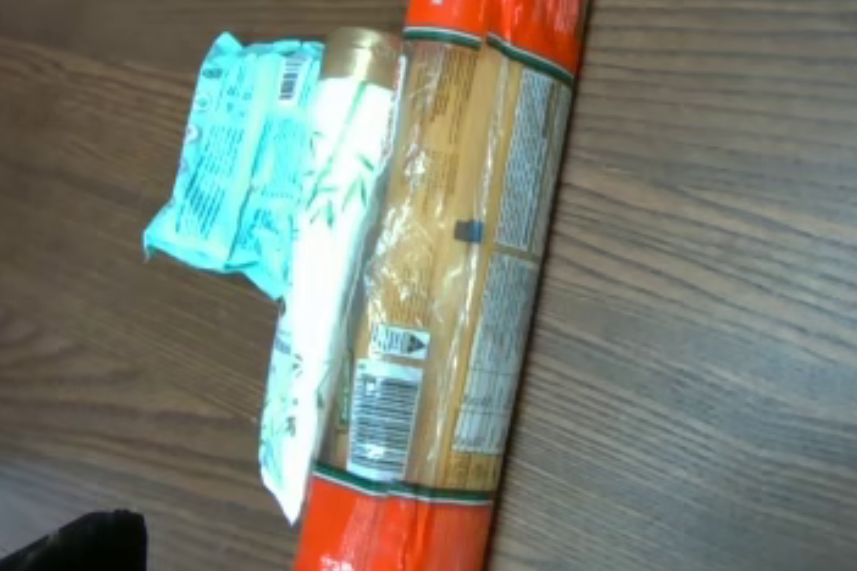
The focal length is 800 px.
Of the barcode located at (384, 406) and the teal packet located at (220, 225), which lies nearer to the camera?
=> barcode
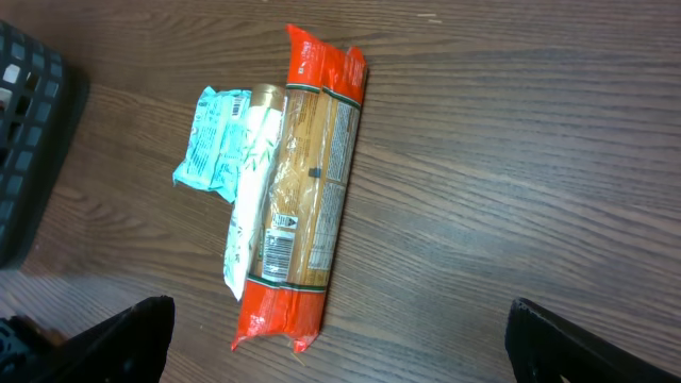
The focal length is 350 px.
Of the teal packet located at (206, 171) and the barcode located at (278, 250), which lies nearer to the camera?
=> barcode
